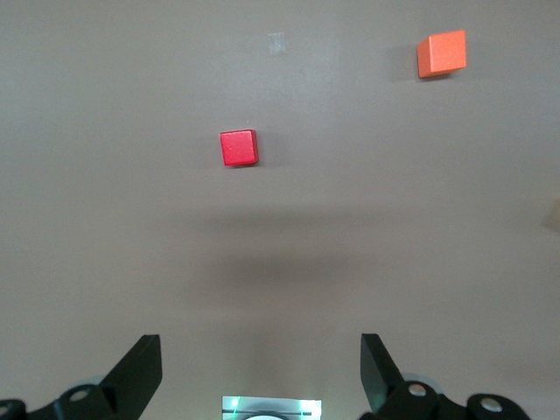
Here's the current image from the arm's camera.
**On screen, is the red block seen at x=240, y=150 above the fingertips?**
Yes.

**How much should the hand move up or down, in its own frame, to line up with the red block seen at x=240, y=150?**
Up by 126 millimeters.

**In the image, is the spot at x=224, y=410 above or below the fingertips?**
Below.

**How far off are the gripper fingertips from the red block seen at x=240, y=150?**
About 384 millimeters.

